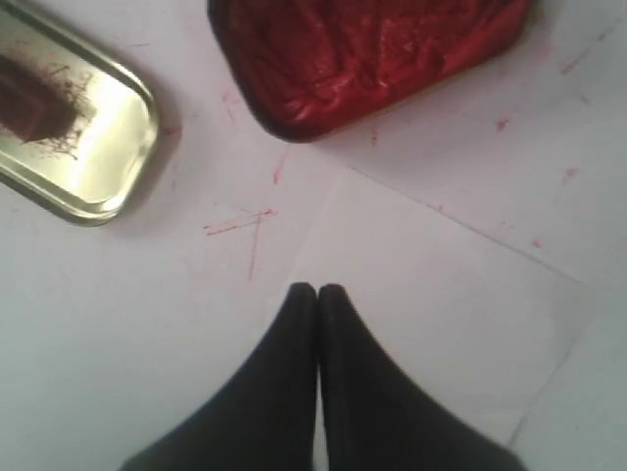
In the plane at right angles to the fingers, the tool must move to align with the tin at [361, 49] by 22mm to the right and 68mm up.
Measured against the claw, the gold lid at [108, 187] lies left.
Along the gripper's pointing direction, the tin at [361, 49] lies ahead of the fingertips by 132mm.
